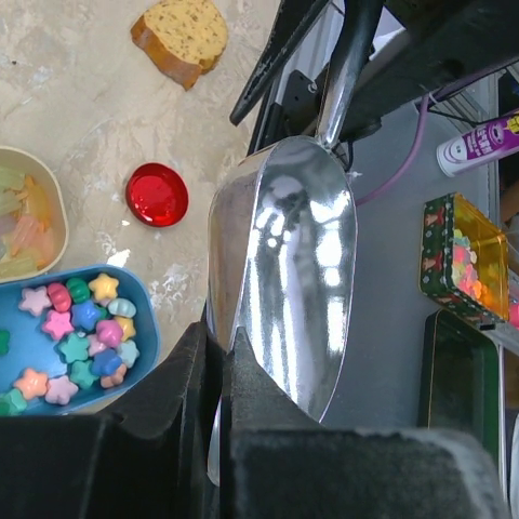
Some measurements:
Would you mind estimating how wide the red disc is?

around 6.3 centimetres

What's the distance to the red disc from the camera position?

around 42.5 centimetres

Work out how far the bread slice at column 181, row 32 is from the pink star candy at column 36, row 300.

around 32.9 centimetres

Give the depth of the bread slice relative to the camera.

around 46.4 centimetres

